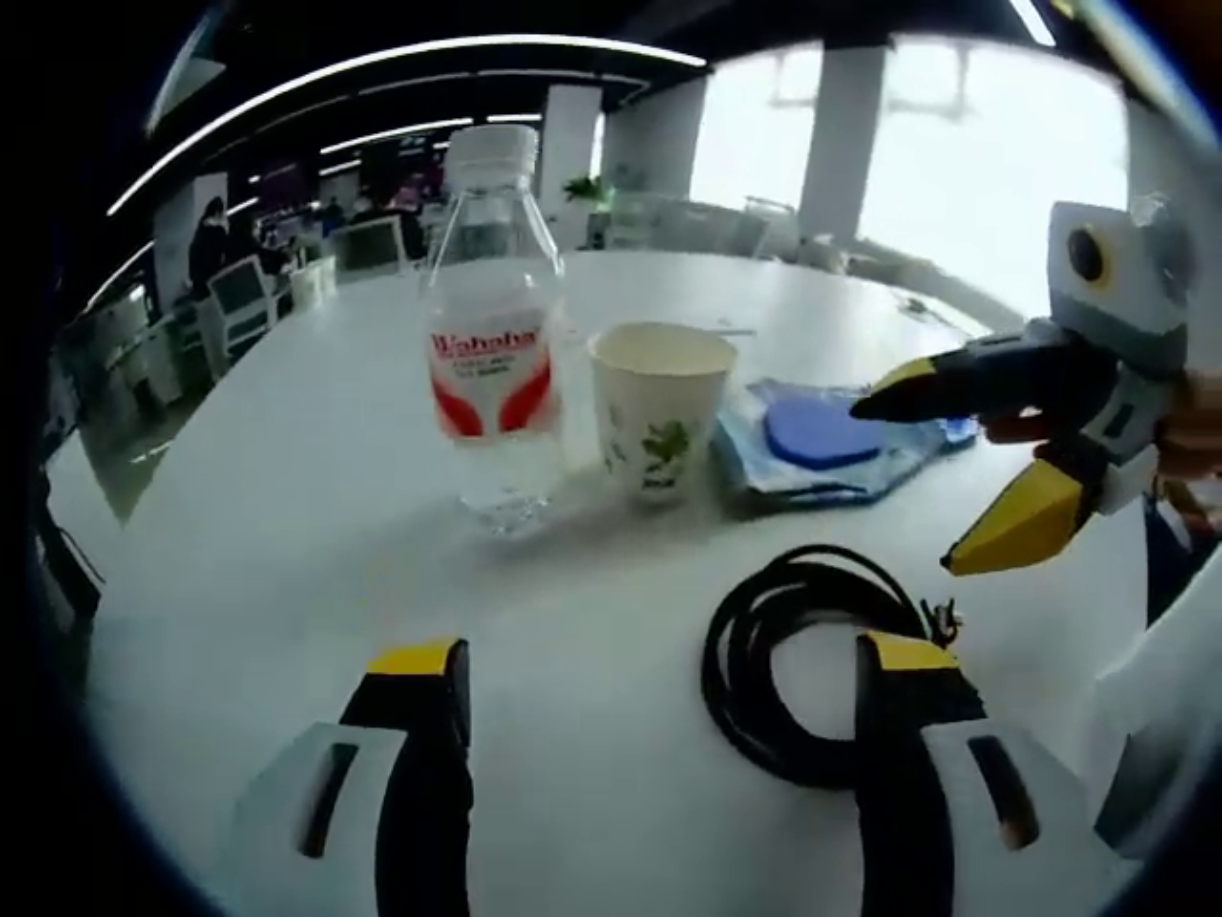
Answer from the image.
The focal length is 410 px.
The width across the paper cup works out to 0.06m.
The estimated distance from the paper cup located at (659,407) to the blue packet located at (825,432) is 0.16m.
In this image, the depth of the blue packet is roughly 0.27m.
